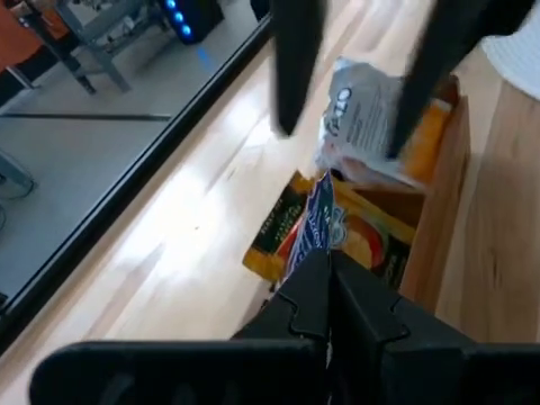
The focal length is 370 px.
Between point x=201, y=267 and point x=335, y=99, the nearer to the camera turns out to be point x=335, y=99.
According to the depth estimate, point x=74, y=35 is 321.5 centimeters from the camera.
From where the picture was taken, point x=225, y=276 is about 27.6 centimeters away.
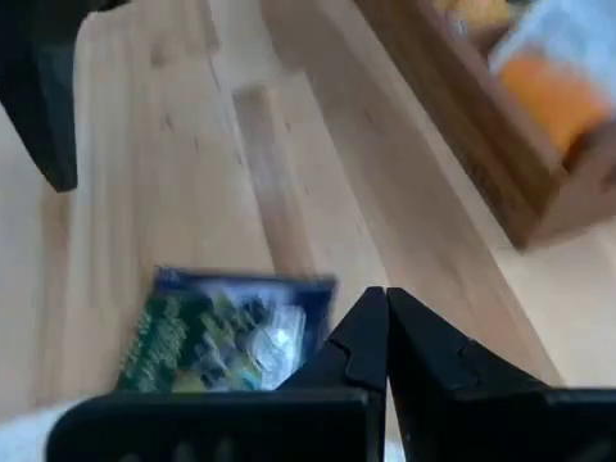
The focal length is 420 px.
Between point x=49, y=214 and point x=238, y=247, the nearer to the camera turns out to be point x=238, y=247.
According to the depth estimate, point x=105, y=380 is 16.6 centimeters from the camera.
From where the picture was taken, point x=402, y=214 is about 18.4 centimeters away.
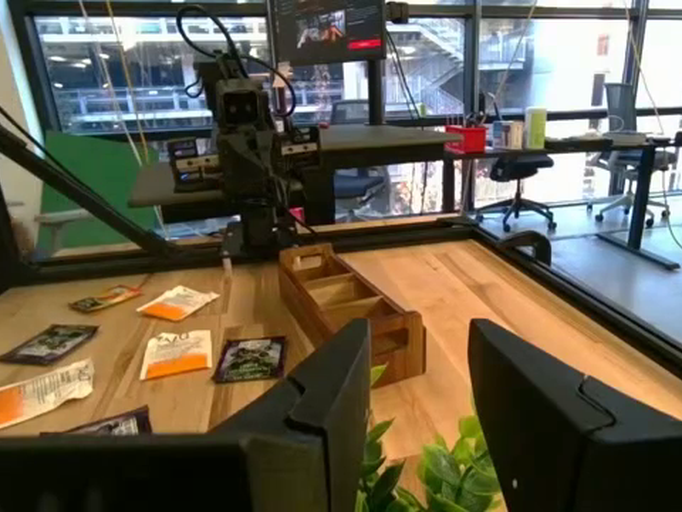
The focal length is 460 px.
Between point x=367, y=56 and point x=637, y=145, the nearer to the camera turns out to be point x=367, y=56.
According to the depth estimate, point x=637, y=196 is 288.8 centimeters from the camera.
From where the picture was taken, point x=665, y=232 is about 320.3 centimeters away.
